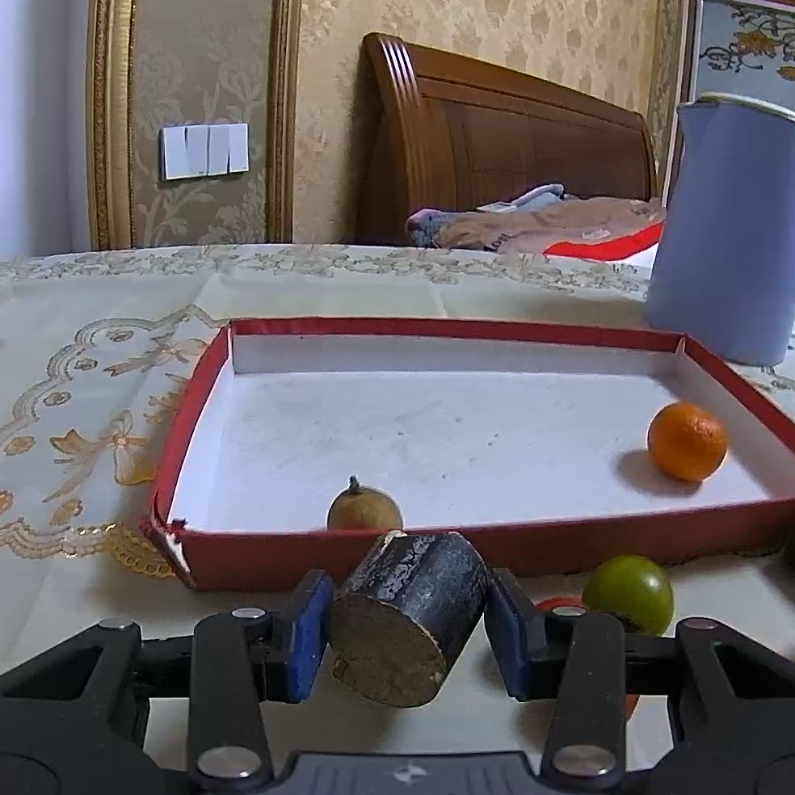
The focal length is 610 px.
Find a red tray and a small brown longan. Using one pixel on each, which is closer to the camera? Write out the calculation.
Red tray: at (334, 548), depth ≈ 20.0 cm
Small brown longan: at (363, 510), depth ≈ 22.5 cm
Compare the depths: 20.0 < 22.5
Closer: red tray
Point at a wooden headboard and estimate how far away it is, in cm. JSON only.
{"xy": [495, 136], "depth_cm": 146.1}
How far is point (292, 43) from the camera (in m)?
0.939
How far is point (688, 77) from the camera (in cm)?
291.3
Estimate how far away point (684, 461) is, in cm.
28.8
